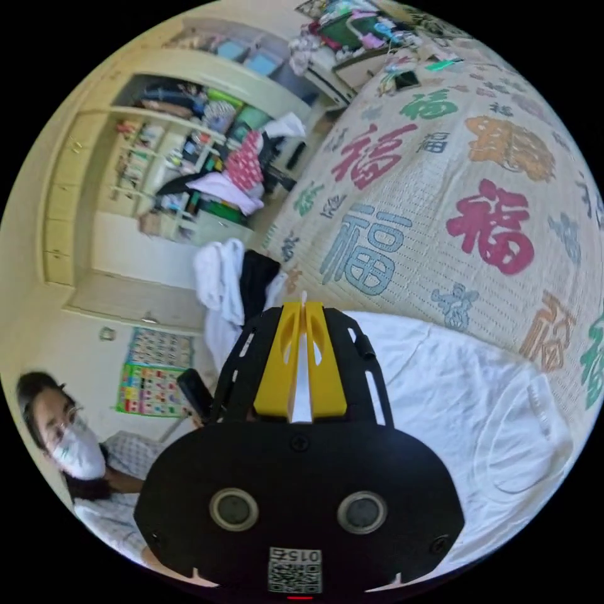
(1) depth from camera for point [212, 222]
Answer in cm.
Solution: 165 cm from the camera.
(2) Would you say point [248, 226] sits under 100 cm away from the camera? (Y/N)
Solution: N
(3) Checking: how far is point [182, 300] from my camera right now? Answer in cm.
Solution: I'd estimate 216 cm.
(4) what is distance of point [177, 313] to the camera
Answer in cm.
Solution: It's roughly 193 cm from the lens.
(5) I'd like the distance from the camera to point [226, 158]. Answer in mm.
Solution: That's 930 mm.
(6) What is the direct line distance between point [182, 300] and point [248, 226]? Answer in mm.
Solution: I'd say 1363 mm.
